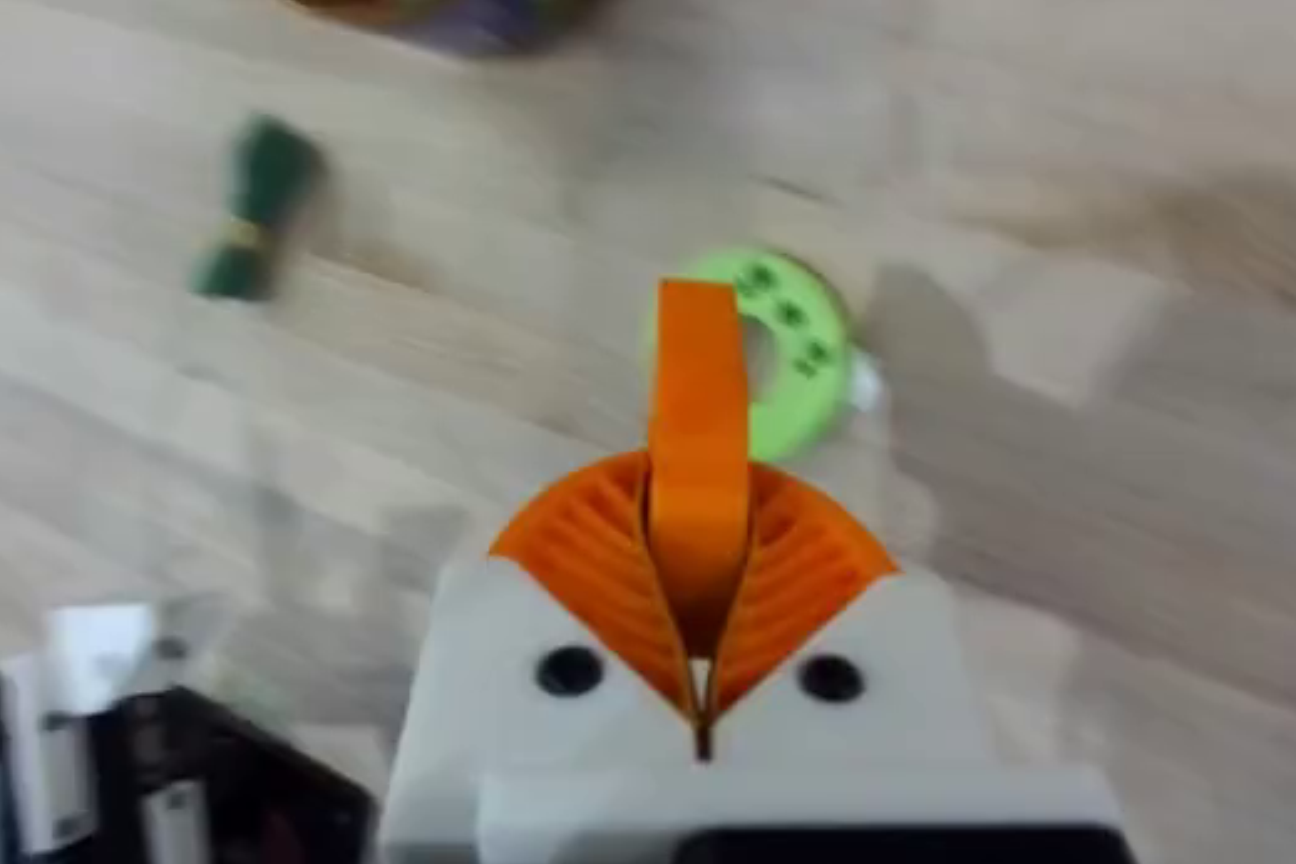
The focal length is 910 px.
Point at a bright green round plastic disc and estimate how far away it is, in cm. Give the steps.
Location: (785, 296)
Edges: (749, 250), (816, 437)
Size in the image = sqrt((816 - 749)**2 + (437 - 250)**2) = 199 px
Actual size ~ 8.2 cm
Depth = focal length * actual size / size in the image = 910 * 8.2 / 199 = 37.5 cm
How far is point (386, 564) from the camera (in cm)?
49.8
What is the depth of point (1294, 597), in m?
0.337
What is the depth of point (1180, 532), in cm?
34.9
